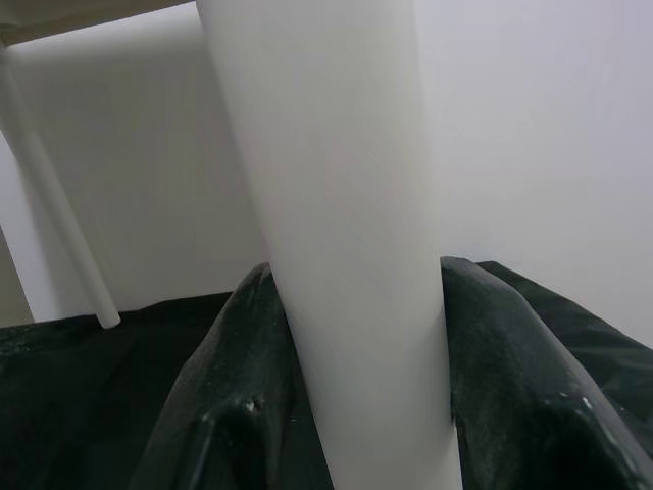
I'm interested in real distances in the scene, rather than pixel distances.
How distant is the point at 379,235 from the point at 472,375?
2.8 centimetres

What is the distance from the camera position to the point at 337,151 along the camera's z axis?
61 mm

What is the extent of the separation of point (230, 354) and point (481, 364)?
0.039 m

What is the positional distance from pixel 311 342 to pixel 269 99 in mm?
41

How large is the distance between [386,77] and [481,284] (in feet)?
0.125

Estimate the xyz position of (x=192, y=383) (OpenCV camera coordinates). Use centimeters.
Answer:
(-2.0, 2.1, 6.1)

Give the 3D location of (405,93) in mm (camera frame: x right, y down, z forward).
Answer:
(12, -22, 63)

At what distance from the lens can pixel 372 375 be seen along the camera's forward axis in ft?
0.236

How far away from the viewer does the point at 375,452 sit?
7.9 centimetres

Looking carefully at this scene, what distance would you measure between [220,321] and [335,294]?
2.1 centimetres

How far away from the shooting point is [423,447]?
0.257 feet

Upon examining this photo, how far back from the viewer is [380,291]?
0.066 metres

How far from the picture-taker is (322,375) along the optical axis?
0.244 feet

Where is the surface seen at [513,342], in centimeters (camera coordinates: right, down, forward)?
(2.8, 1.5, 6.0)

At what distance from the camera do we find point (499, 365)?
6.0cm

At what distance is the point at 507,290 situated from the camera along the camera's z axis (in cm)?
7.1

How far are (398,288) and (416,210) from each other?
0.013 m

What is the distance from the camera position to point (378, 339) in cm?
6.9
